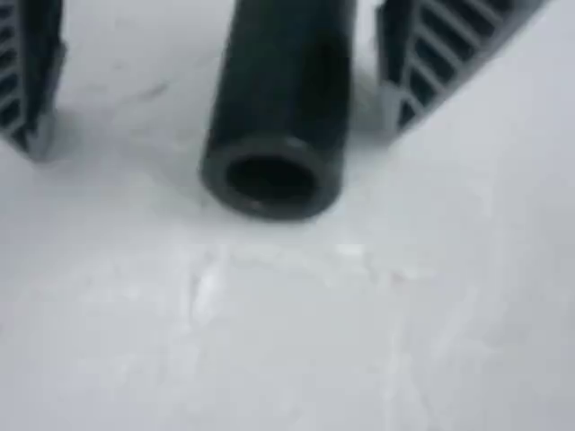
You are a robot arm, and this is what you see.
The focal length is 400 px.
What's the spatial distance between pixel 301,50 and pixel 279,190 in m? 0.036m.
Camera distance of pixel 301,50 in m? 0.095m.
For this image, determine the depth of pixel 279,190. Give it in m. 0.112m.
